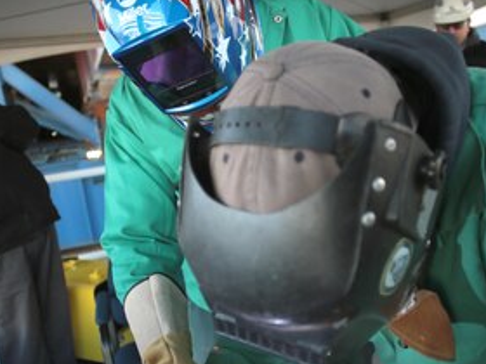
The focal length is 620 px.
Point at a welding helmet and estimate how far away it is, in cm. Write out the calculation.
Position in the image: (321, 191)
Endpoints: (245, 340), (408, 28)
Span in the image = √((408 - 245)² + (340 - 28)²) = 352 px
True span ≈ 32.4 cm
Distance from the camera = focal length × true span / span in the image = 620 × 32.4 / 352 = 57.1 cm
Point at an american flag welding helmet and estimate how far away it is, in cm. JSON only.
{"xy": [170, 4], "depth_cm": 93.4}
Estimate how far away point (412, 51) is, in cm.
64.1
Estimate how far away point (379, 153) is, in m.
0.539
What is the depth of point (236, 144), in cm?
57.0
